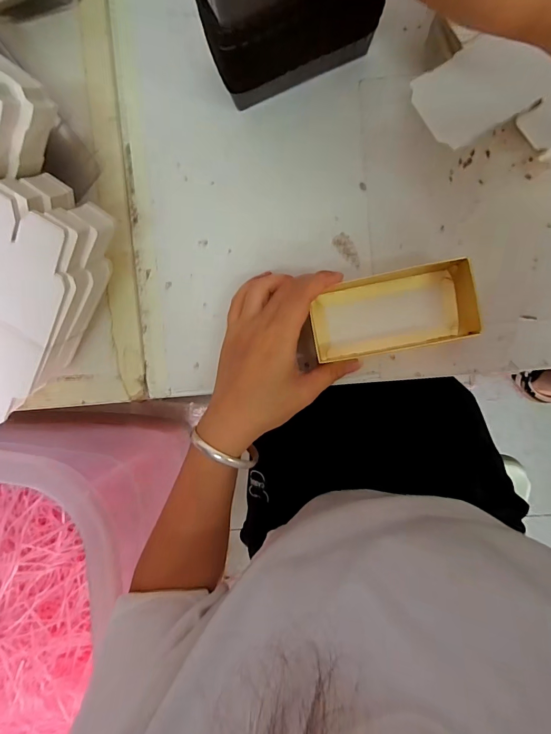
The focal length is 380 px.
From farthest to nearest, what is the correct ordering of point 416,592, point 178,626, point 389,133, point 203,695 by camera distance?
point 389,133, point 178,626, point 416,592, point 203,695

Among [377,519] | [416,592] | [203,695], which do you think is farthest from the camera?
[377,519]

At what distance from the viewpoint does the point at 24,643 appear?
527mm

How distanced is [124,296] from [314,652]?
28.1cm

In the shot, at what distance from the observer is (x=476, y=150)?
29.1cm

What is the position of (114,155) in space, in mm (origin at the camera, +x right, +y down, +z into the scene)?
(-130, -171, 309)

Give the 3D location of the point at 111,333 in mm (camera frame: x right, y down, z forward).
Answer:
(-138, -29, 323)

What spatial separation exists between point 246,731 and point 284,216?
31.6cm

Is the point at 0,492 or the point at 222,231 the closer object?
the point at 222,231

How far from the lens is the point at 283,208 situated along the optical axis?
1.008 feet

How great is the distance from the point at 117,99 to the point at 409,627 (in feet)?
1.396

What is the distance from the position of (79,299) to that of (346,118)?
24.3cm

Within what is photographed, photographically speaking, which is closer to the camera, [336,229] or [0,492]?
[336,229]

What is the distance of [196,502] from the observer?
299mm

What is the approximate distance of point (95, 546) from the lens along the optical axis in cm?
32.8

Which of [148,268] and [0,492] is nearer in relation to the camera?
[148,268]

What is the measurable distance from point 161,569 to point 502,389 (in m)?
0.979

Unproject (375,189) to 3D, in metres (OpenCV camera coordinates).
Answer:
(0.078, -0.138, 0.297)

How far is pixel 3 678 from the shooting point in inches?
20.75

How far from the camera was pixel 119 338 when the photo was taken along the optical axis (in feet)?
1.060

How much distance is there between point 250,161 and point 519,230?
215mm

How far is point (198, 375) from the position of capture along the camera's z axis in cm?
31.7

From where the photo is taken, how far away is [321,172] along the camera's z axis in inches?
11.90
